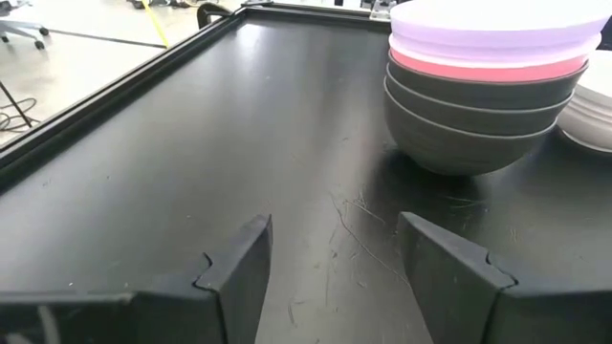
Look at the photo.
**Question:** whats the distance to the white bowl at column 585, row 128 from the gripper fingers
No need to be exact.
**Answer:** 36 cm.

